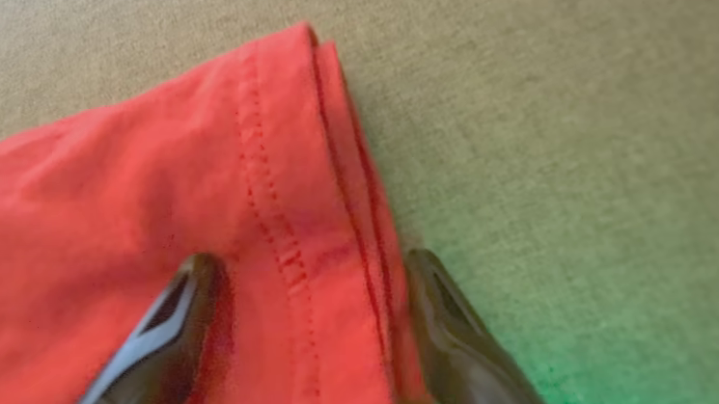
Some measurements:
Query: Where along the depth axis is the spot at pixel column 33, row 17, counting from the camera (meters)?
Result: approximately 0.177 m
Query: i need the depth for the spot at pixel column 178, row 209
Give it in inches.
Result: approximately 4.0 in
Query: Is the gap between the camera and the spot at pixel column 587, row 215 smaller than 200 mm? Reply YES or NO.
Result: YES
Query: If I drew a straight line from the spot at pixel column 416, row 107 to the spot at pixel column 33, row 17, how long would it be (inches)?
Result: approximately 6.5 in
